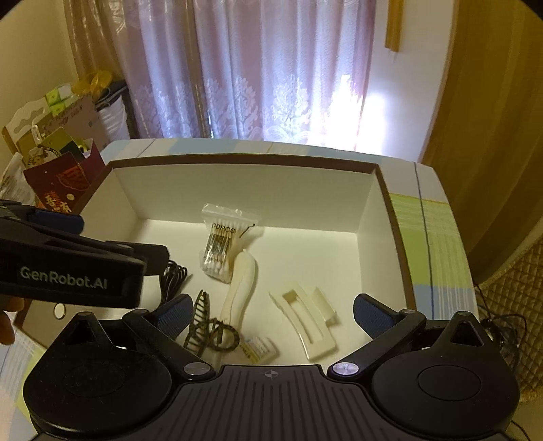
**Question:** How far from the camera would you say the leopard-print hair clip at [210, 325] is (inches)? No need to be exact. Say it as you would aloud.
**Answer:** nine inches

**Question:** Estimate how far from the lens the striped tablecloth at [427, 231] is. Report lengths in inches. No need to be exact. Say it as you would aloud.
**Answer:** thirteen inches

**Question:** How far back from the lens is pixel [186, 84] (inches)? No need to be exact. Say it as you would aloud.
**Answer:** forty-five inches

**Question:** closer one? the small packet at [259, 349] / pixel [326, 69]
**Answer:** the small packet at [259, 349]

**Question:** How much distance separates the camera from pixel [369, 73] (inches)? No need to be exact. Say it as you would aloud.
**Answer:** thirty-seven inches

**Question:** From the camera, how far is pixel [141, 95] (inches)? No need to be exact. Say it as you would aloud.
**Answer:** forty-eight inches

